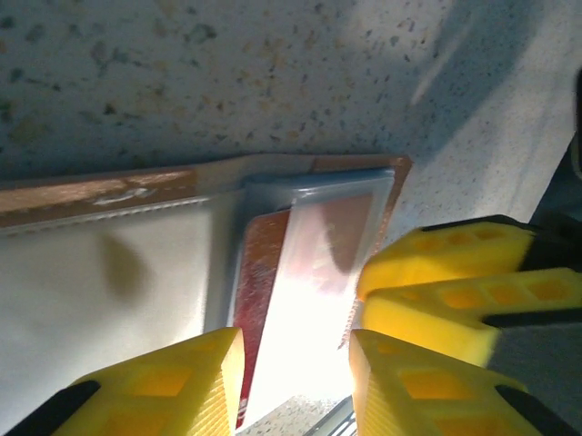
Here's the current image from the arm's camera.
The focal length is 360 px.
**Question:** Find out if point (95,302) is farther than 1.5 inches from the camera
**Answer:** Yes.

**Question:** Guess how far point (530,276) is from the lens. Measure in inches.
**Answer:** 4.2 inches.

**Question:** For this image, is point (366,199) less than 2 inches away from the camera?
**Answer:** No.

**Question:** Which is nearest the camera out of point (222,175) and point (476,393)?
**Answer:** Point (476,393).

